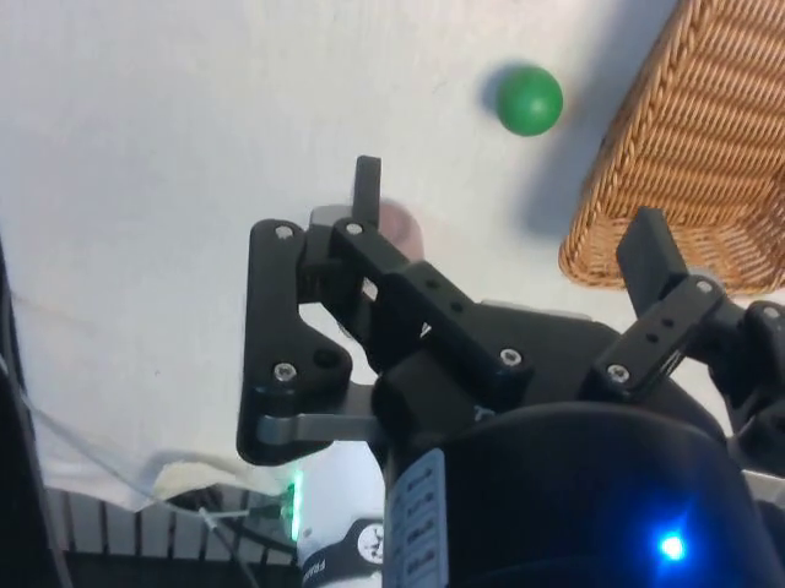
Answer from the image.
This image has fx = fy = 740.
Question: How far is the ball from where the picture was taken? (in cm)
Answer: 47.6

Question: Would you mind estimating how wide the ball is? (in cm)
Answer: 4.1

